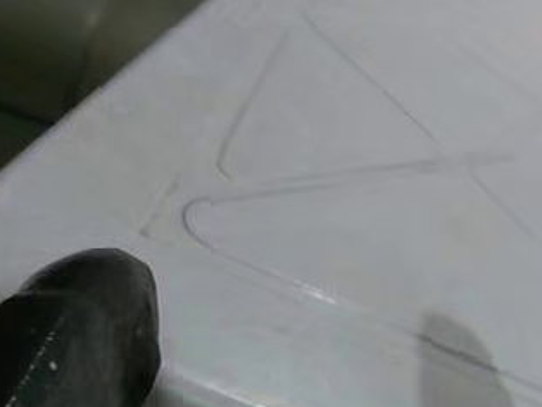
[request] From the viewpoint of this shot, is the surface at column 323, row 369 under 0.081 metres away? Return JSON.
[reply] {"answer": false}
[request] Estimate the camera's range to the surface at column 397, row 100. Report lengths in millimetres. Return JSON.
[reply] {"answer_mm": 264}
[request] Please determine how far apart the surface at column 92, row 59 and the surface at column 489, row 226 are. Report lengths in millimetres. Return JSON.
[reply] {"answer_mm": 797}
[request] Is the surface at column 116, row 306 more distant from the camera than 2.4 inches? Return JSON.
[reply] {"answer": true}
